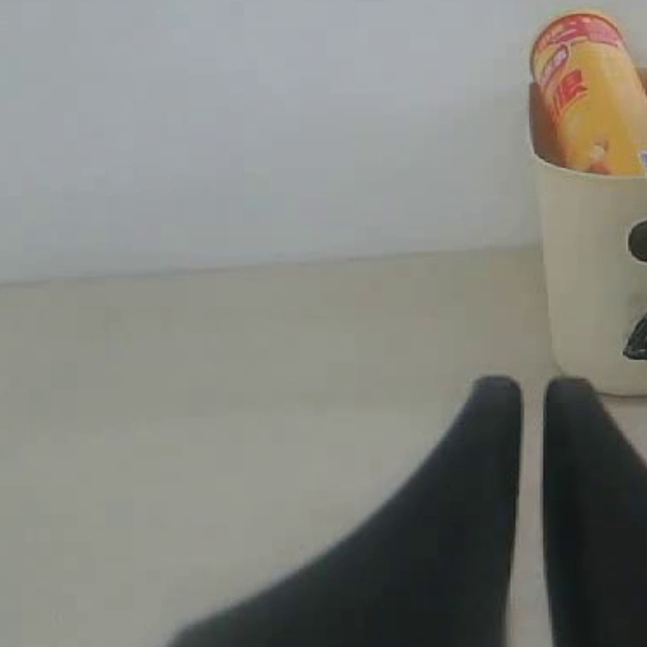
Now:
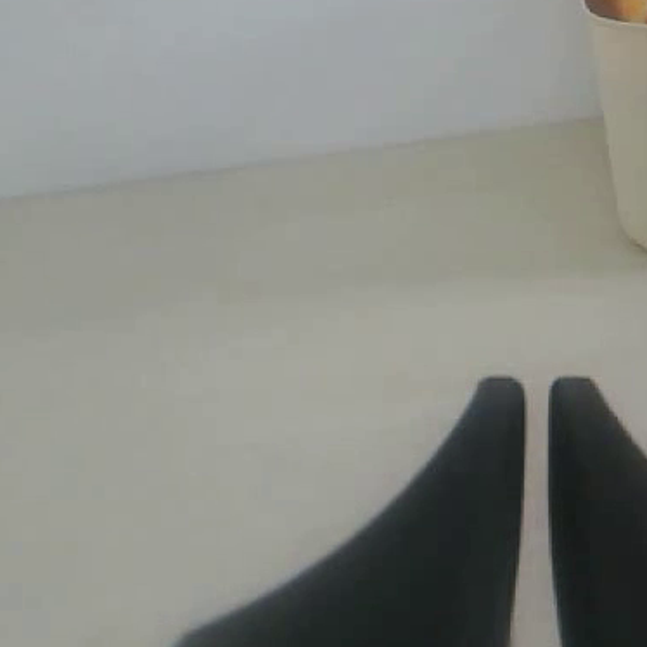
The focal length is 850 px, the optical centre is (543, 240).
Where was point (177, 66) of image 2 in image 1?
[121, 170]
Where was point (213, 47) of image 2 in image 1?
[161, 154]
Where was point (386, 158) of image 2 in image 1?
[324, 273]
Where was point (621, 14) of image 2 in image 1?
[566, 160]
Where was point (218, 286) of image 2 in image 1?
[137, 397]
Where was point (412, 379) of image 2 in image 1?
[332, 509]
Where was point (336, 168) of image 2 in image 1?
[272, 280]
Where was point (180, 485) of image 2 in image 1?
[75, 615]
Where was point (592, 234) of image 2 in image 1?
[525, 365]
